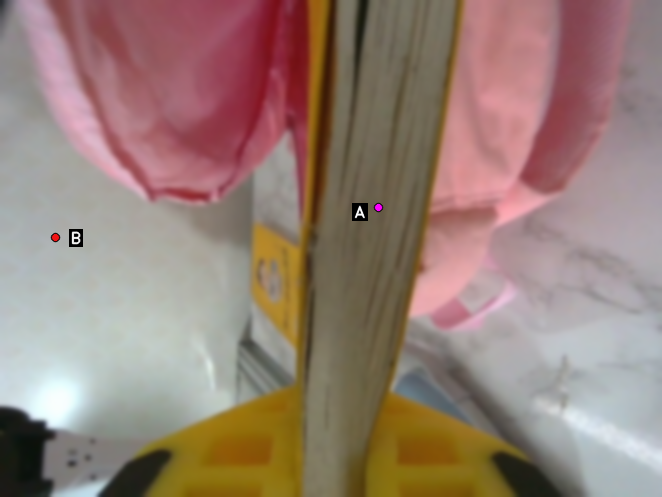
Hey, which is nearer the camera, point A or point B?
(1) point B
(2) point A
2
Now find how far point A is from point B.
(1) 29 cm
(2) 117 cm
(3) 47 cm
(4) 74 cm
4
